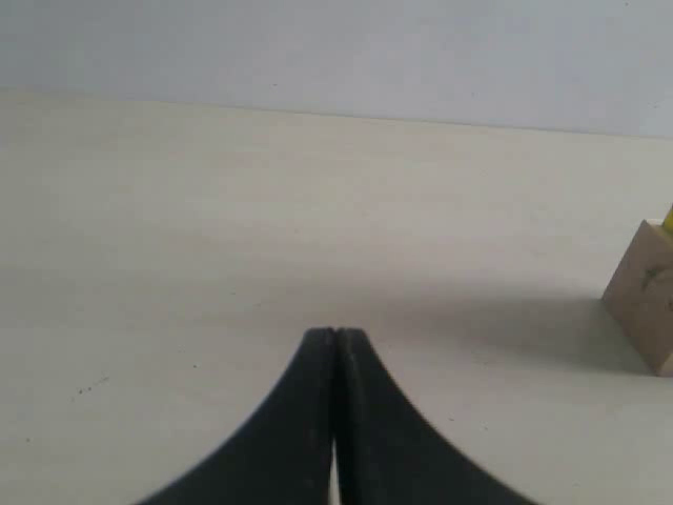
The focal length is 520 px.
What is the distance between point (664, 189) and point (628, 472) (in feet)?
1.30

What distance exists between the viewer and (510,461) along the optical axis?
0.962ft

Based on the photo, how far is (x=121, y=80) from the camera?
24.90 inches

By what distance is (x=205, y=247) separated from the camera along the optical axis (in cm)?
42.1

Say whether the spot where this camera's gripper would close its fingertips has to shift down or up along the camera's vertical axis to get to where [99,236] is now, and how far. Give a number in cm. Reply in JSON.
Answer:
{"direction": "up", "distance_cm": 2.6}

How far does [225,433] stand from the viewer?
290 mm

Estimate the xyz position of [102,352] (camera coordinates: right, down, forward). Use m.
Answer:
(-0.145, 0.077, 0.327)

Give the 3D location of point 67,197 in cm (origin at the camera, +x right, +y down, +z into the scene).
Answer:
(-23.4, -2.8, 46.0)

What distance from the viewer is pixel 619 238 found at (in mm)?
493

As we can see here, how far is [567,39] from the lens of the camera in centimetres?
62.7

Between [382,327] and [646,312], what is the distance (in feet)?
0.61

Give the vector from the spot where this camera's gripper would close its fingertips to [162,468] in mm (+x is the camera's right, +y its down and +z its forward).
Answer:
(-91, 92, 151)

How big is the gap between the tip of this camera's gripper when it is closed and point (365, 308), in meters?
0.26

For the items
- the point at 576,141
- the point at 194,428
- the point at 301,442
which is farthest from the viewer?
the point at 576,141

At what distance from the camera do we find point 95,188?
475mm

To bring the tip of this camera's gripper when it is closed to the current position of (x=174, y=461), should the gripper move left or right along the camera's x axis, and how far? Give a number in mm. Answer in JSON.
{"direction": "left", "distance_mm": 86}

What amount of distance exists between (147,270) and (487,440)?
26.3 centimetres

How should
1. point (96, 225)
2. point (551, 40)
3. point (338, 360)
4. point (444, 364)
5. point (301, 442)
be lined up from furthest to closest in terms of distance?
point (551, 40), point (96, 225), point (444, 364), point (338, 360), point (301, 442)

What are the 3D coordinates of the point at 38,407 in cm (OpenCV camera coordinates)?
(-16.6, 10.0, 29.3)

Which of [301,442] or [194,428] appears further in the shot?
[194,428]

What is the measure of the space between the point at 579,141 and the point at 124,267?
0.57m

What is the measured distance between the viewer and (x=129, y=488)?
262 millimetres

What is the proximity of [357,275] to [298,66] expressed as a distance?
0.33 metres

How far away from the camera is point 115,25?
1.955ft

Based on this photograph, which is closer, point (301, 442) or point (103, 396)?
point (301, 442)

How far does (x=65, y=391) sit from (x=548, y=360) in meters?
0.31

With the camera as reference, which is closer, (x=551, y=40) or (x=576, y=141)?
(x=551, y=40)
